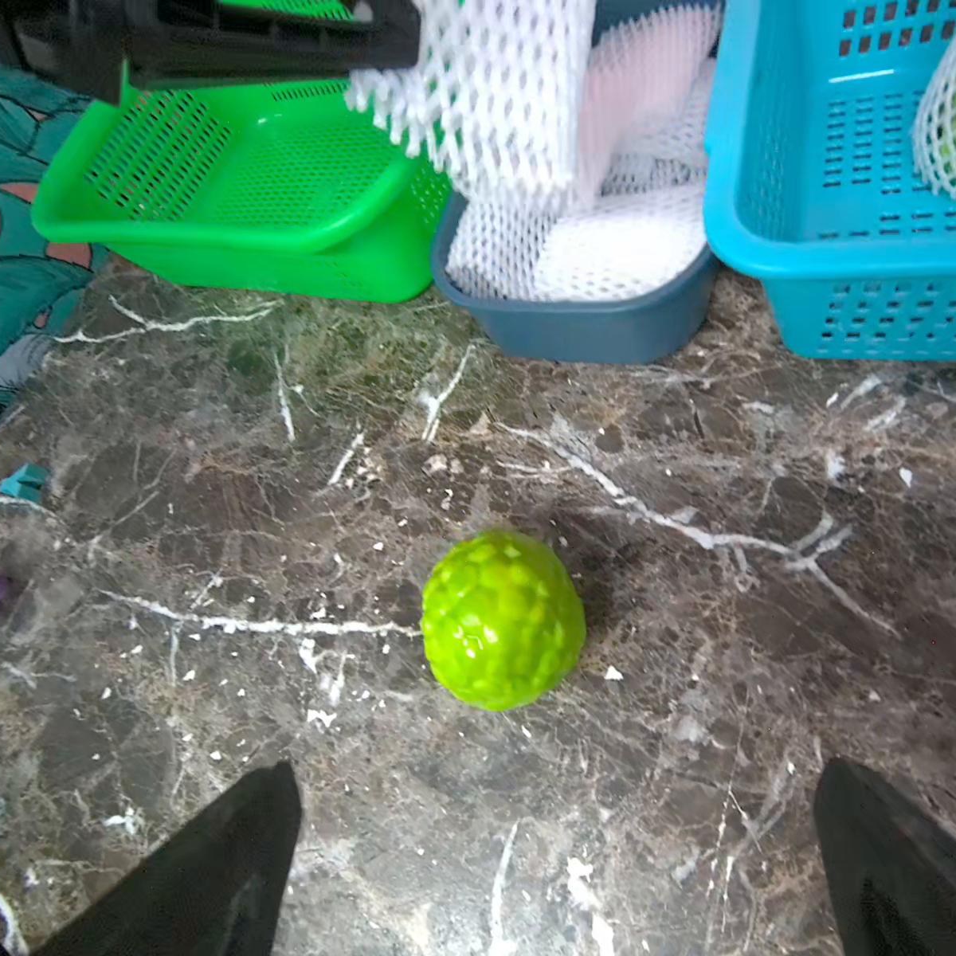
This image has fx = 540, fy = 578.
- Moving forward 5 cm along where it's aimed, does the hand stay short of the bare yellow-green custard apple?
Options: No | Yes
- Yes
- From the wrist camera, does the bare yellow-green custard apple show up left or right of the gripper?
Options: right | left
- left
